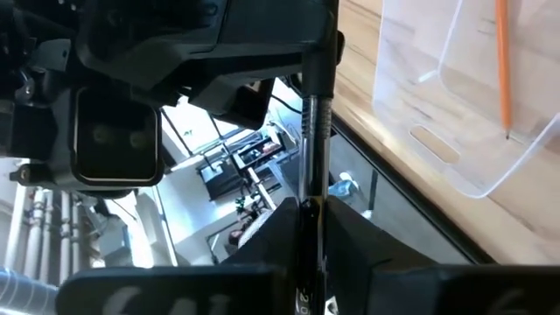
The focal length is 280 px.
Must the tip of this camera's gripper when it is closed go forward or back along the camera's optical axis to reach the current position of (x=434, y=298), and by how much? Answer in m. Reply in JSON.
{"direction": "back", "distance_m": 0.070}

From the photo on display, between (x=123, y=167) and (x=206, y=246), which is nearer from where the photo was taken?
(x=123, y=167)

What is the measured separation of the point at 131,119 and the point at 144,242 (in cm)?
393.6

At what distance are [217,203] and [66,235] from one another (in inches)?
67.32

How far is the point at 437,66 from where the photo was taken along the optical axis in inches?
12.18

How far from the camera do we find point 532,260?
1.047 ft

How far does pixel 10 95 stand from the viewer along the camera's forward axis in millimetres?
142

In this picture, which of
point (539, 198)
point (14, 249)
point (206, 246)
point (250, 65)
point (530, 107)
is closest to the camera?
point (250, 65)

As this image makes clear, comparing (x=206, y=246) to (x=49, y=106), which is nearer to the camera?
(x=49, y=106)

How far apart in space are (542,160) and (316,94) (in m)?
0.279

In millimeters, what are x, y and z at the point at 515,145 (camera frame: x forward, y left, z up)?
(271, -226, 15)

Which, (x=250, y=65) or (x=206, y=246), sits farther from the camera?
(x=206, y=246)

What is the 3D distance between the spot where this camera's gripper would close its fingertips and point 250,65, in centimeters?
6.6

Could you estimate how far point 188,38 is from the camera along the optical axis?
0.100 m

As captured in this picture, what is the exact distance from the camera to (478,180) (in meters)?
0.336

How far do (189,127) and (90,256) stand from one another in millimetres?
2023

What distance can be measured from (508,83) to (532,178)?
9.8 cm

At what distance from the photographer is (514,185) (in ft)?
0.960

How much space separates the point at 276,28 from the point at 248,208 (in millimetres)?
3861

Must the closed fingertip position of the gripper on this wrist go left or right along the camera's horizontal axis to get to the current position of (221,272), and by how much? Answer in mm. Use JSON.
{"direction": "left", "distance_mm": 18}

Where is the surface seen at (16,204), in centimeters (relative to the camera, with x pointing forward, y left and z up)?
(268.6, 255.0, -41.4)

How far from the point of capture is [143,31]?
102 millimetres

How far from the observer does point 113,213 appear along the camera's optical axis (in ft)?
11.355

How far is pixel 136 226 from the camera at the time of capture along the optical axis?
11.738ft

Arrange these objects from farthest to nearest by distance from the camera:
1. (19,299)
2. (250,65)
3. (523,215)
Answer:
(19,299) → (523,215) → (250,65)

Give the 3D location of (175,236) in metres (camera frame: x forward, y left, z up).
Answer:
(3.827, 1.451, -1.025)

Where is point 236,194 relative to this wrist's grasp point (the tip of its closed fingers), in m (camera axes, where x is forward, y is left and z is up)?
(3.909, 0.660, -0.457)
